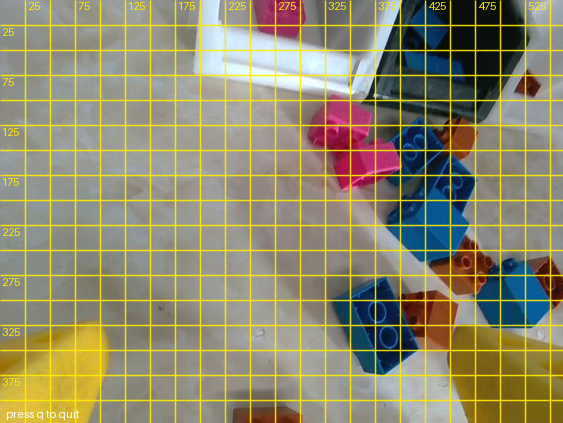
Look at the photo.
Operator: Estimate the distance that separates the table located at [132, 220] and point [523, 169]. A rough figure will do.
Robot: Somewhere around 363 mm.
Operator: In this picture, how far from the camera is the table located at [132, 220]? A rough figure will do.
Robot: Close to 191 mm.
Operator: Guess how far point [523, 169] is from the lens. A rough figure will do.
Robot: Estimated at 342 mm.
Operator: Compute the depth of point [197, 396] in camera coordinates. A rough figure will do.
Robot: Around 178 mm.
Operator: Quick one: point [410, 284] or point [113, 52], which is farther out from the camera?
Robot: I think point [410, 284].
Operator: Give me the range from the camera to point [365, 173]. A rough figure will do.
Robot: 224 mm from the camera.
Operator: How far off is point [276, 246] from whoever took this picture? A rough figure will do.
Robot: Its depth is about 219 mm.
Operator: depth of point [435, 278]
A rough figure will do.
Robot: The depth is 259 mm.
